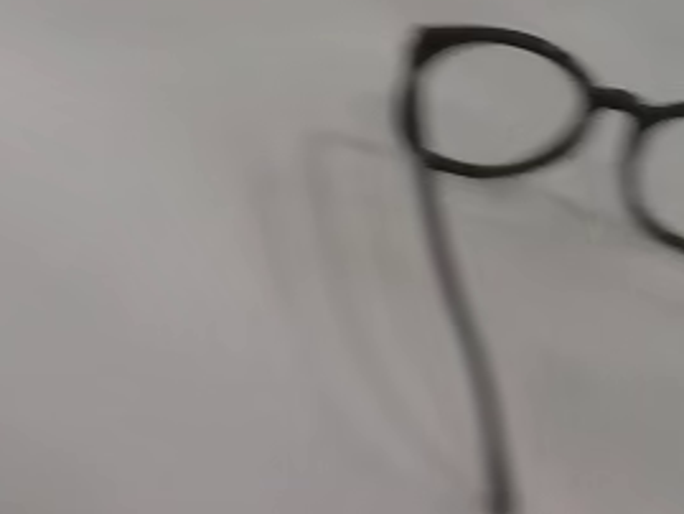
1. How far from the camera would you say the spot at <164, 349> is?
About 39.2 cm
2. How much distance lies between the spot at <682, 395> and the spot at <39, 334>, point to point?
About 18.5 cm
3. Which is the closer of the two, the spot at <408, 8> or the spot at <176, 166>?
The spot at <176, 166>
